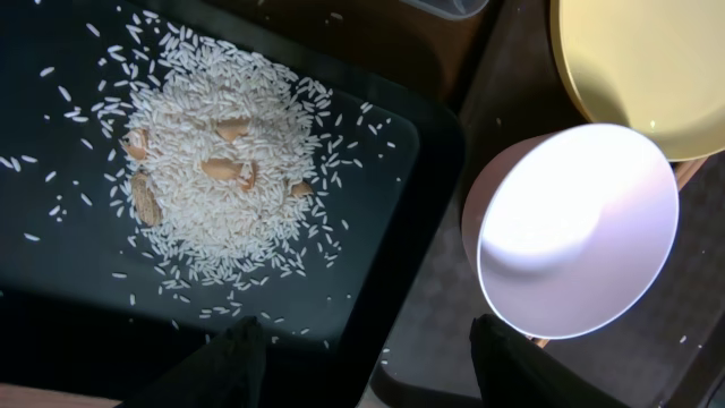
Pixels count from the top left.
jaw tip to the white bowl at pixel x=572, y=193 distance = 7.6 inches.
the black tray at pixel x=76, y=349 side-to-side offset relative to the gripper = Left: 5.8 inches.
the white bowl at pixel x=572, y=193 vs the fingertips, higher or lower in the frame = Higher.
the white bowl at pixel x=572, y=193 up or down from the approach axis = Down.
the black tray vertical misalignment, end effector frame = Down: 3.0 inches.
